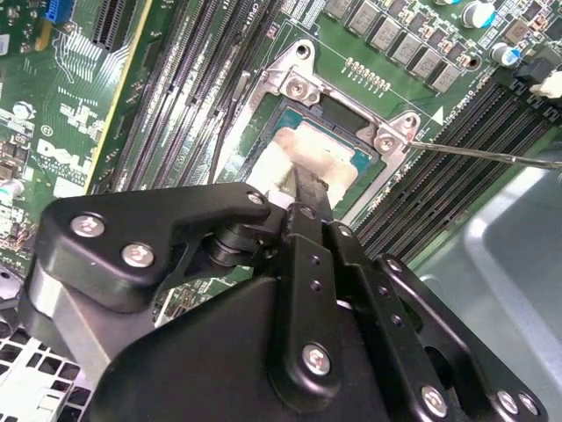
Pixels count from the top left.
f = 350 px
Can you tell me which is farther away, the cpu at (333,158) or pixel (403,334)? the cpu at (333,158)
Pixel (383,161) vs the metal socket surround at (299,86): is the first one nearer the camera? True or false? false
Pixel (178,254) vs pixel (51,160), which is nearer the lens? pixel (178,254)
